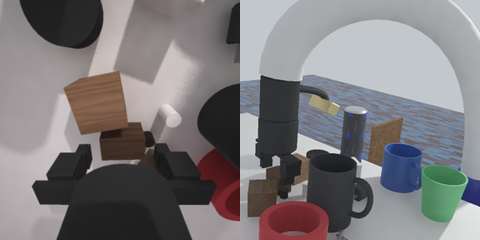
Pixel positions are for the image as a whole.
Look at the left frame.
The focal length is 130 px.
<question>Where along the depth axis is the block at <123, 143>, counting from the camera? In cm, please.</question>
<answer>~13 cm.</answer>
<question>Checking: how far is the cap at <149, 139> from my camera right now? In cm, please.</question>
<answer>~16 cm.</answer>
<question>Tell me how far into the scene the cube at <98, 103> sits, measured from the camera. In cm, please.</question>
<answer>~11 cm.</answer>
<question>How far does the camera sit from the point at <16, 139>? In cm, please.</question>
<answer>~18 cm.</answer>
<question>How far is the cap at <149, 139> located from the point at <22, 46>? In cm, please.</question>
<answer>~17 cm.</answer>
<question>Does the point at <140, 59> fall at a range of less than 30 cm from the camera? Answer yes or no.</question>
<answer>Yes.</answer>
